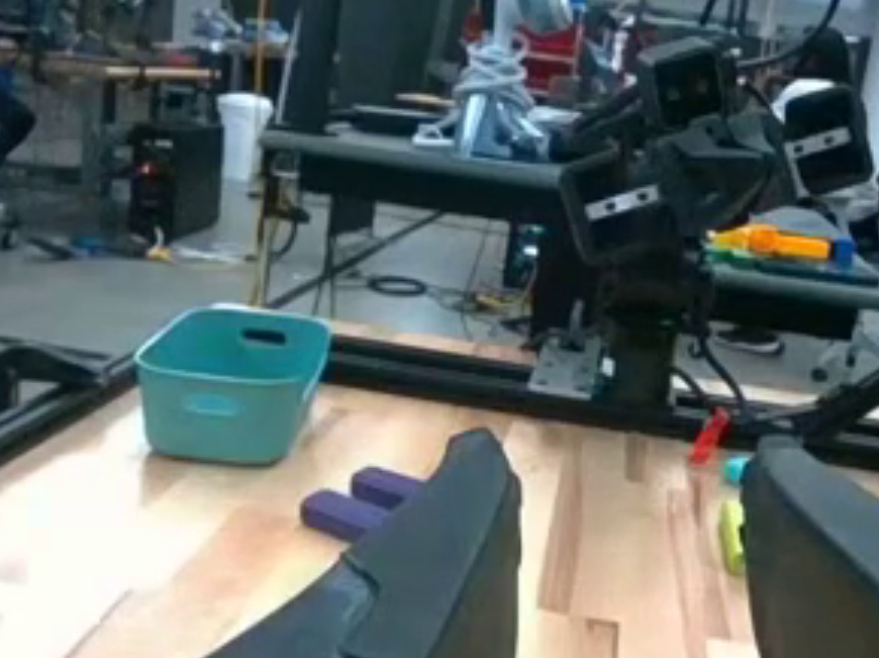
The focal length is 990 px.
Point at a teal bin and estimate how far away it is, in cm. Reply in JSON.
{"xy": [222, 383], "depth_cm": 58.8}
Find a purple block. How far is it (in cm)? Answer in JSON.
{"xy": [337, 513], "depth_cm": 53.9}
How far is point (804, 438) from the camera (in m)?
0.761
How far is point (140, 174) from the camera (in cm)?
433.6
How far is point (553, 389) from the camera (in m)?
0.777
